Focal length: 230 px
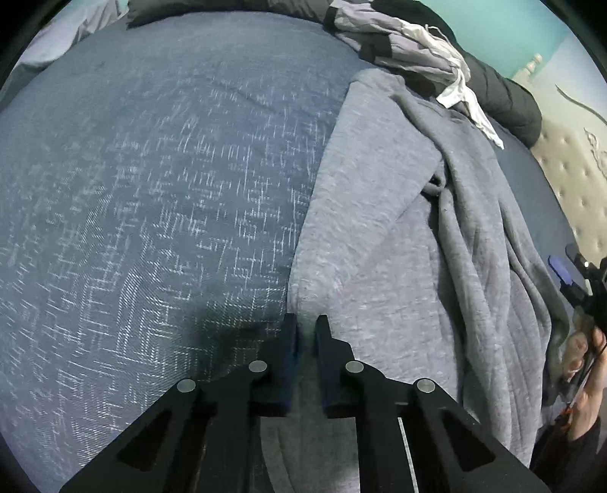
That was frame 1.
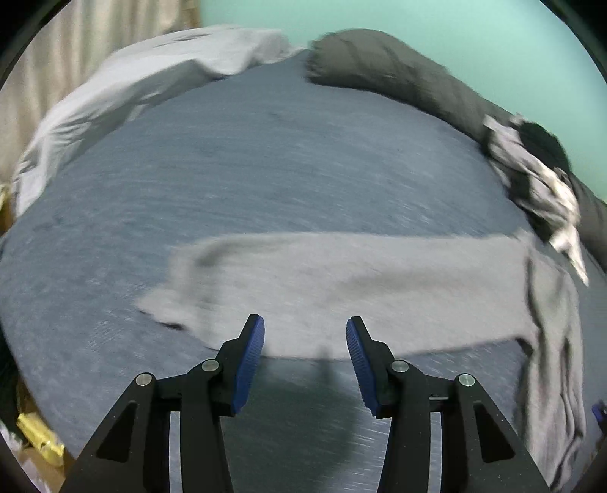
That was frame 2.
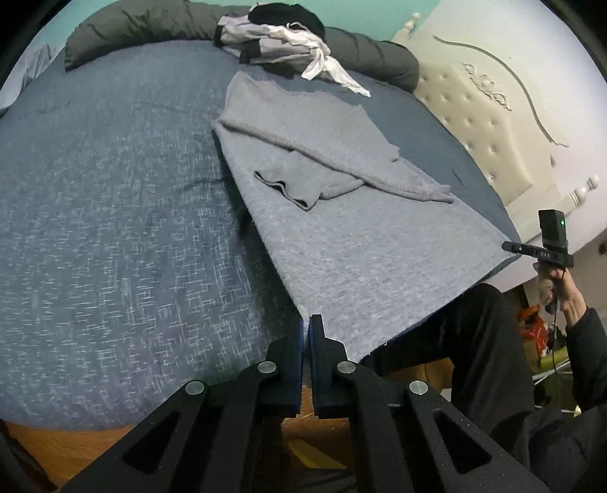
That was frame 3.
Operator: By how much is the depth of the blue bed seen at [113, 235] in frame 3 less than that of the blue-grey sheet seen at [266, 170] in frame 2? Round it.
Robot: 6 inches.
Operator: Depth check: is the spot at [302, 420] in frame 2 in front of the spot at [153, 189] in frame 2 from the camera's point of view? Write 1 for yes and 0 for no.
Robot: 1
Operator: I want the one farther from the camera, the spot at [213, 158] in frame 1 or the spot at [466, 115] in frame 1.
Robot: The spot at [466, 115] in frame 1.
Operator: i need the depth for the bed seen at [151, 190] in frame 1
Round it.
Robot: 6 inches.
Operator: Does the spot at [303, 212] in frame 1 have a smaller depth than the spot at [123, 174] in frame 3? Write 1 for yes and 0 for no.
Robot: 1
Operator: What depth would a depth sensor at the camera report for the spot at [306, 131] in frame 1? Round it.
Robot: 8 inches.
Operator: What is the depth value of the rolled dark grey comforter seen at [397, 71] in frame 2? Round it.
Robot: 20 inches.
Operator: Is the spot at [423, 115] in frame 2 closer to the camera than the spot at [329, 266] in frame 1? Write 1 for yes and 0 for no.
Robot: 0
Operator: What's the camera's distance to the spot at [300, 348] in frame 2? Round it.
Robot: 8 inches.
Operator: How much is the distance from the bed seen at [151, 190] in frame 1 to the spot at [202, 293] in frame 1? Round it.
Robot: 3 inches.
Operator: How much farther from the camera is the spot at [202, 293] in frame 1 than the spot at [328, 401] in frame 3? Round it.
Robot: 3 inches.
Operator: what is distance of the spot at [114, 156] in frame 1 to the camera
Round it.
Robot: 5 inches.
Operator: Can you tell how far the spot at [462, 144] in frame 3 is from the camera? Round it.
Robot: 35 inches.
